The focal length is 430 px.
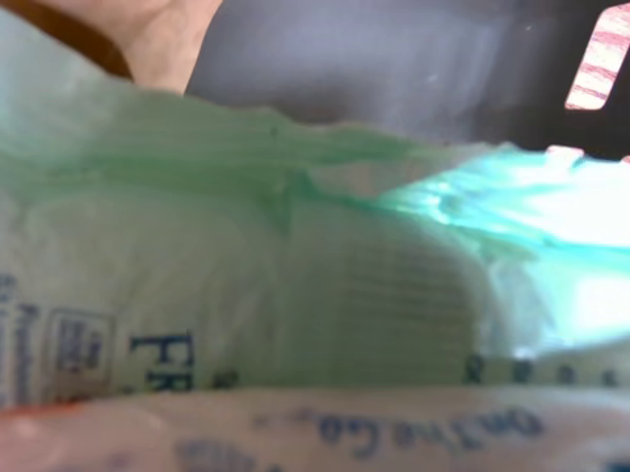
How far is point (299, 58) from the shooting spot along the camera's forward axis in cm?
12.4

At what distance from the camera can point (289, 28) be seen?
0.12m

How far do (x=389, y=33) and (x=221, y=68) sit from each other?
0.164 ft

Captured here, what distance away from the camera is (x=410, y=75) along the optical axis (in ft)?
0.42

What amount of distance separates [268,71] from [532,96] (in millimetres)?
77

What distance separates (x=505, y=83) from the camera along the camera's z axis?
12.8 centimetres

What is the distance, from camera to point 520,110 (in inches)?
4.92

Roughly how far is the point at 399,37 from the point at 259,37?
4.1 cm

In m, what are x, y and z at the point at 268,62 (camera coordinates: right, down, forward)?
(-0.014, -0.050, 0.123)

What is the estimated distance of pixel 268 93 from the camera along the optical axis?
0.12 meters

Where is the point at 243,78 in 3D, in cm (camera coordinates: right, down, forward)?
(-2.1, -4.6, 12.3)

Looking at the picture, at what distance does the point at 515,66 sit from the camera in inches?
4.99

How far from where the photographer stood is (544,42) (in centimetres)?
12.2

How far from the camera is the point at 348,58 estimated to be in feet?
0.41

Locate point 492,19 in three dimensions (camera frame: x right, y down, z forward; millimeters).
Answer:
(53, -64, 126)
